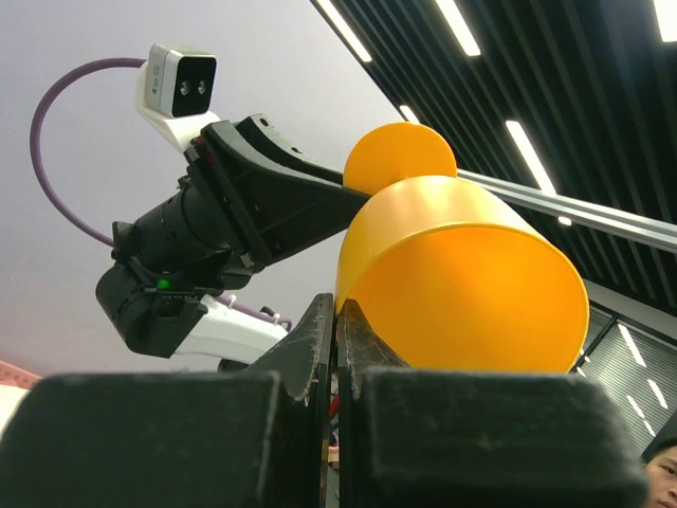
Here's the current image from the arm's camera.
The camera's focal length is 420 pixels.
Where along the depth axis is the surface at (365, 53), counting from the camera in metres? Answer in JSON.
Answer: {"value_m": 3.270}
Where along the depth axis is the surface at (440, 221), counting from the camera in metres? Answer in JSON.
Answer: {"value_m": 0.117}
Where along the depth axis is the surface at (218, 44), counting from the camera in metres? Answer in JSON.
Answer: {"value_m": 0.707}
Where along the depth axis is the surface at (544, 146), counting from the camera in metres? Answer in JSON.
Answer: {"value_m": 2.718}
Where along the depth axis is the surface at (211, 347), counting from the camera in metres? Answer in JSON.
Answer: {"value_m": 0.420}
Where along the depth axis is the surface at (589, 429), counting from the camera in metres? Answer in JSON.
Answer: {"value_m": 0.032}
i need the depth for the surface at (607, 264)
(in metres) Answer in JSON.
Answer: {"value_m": 3.709}
